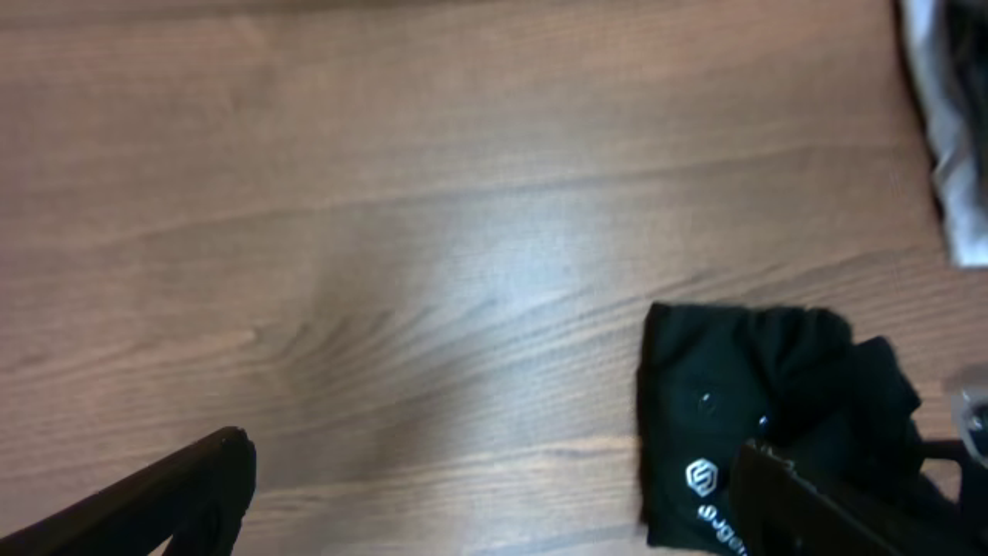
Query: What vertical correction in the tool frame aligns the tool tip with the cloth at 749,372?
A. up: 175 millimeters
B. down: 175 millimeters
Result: B
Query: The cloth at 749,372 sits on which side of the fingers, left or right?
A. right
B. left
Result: A
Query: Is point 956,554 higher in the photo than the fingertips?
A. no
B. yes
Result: A
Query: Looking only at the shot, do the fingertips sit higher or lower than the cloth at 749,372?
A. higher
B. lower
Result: B
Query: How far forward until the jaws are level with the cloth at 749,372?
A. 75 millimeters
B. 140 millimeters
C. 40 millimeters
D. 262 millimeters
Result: D
